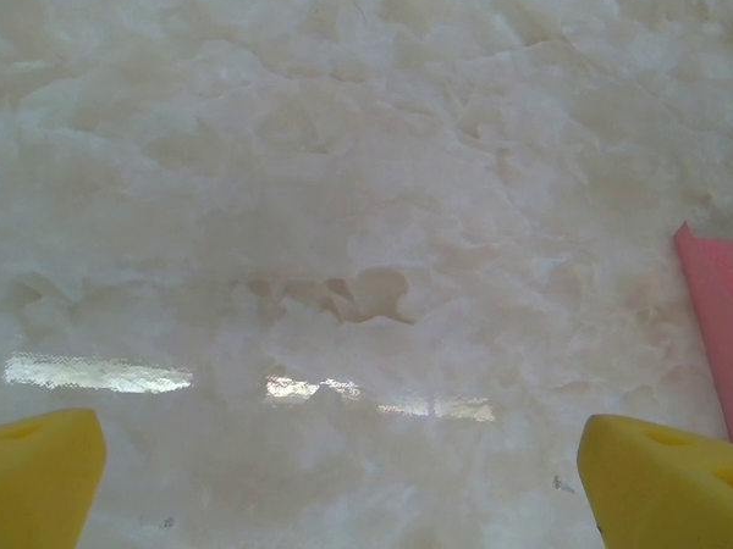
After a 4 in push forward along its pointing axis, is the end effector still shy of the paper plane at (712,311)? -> Yes.
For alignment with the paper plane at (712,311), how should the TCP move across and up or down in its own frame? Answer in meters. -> Right by 0.199 m; down by 0.065 m.
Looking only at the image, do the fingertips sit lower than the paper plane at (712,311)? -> Yes.
